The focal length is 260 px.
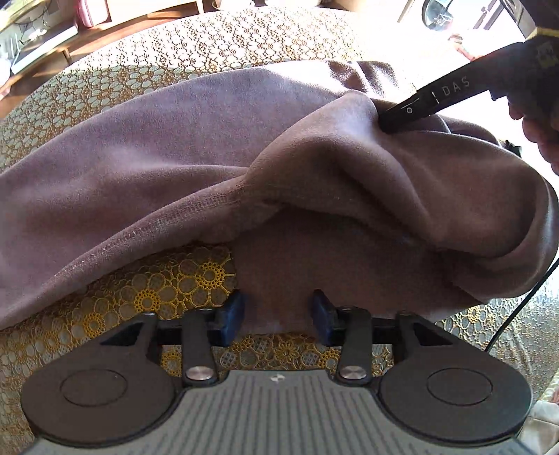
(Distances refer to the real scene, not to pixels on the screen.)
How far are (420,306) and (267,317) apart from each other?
103 mm

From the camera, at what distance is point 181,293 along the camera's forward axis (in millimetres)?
154

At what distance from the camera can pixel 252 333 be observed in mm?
152

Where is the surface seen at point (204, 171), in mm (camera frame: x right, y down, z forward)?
(-47, -40, 160)

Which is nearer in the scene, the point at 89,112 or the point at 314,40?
the point at 89,112

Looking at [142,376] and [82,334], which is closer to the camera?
[142,376]

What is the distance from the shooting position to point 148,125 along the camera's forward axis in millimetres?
175

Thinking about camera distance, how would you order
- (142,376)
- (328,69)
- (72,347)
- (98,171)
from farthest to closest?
1. (328,69)
2. (98,171)
3. (72,347)
4. (142,376)

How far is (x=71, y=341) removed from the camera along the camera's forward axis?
0.129 meters

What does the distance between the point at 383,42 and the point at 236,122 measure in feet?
1.021

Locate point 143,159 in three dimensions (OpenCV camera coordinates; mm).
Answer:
(-97, -53, 165)

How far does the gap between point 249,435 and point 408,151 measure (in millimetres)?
174

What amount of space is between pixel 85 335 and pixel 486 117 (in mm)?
566

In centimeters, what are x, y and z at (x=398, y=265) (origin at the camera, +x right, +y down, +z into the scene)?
(7.6, 2.1, 15.2)

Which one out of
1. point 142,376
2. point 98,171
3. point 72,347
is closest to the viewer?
point 142,376

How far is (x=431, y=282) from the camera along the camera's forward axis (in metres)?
0.155

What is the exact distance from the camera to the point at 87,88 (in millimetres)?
202

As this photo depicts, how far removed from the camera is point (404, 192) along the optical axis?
130mm

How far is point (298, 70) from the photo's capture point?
221 mm

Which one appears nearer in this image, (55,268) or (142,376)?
(142,376)

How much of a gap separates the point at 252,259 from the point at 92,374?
11.4cm

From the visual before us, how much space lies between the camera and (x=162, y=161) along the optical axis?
0.554 ft

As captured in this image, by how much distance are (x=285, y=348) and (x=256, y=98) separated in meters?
0.193
